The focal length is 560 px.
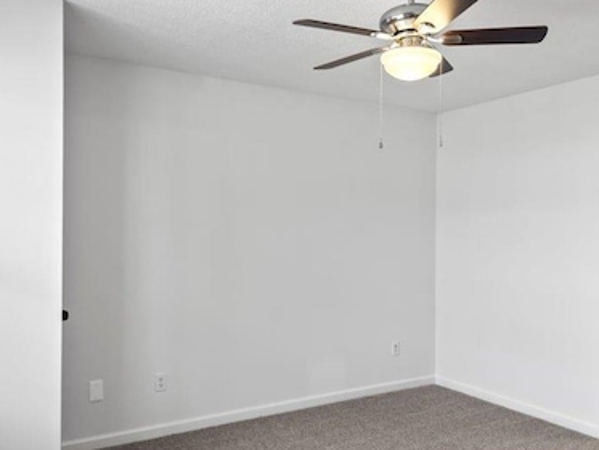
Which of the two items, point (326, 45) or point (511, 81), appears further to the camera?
point (511, 81)

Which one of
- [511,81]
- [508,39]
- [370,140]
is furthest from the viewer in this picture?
[370,140]

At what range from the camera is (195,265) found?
12.8ft

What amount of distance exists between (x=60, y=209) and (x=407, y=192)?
304 cm

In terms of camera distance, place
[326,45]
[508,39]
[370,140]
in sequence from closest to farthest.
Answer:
1. [508,39]
2. [326,45]
3. [370,140]

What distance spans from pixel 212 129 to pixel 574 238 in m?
2.67

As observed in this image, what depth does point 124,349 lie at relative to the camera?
3655 mm

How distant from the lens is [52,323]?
8.78 ft

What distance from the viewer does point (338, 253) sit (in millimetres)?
4536

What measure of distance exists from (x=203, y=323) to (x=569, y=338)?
260 centimetres

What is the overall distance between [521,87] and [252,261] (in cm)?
237

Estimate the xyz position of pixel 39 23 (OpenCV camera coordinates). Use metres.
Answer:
(-1.20, -0.93, 2.66)

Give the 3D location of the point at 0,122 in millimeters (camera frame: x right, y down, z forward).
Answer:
(-1339, -456, 2576)

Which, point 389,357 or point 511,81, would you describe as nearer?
point 511,81

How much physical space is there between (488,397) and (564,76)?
2.53 meters

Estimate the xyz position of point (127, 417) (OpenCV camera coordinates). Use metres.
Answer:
(-1.11, 1.24, 3.65)

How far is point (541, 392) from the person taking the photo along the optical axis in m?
4.10

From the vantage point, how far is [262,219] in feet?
13.7

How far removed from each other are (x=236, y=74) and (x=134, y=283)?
61.9 inches

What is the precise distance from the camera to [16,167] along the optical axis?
102 inches

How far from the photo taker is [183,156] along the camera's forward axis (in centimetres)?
389

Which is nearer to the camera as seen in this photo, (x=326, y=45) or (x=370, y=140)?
(x=326, y=45)

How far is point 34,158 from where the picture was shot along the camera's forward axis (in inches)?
104
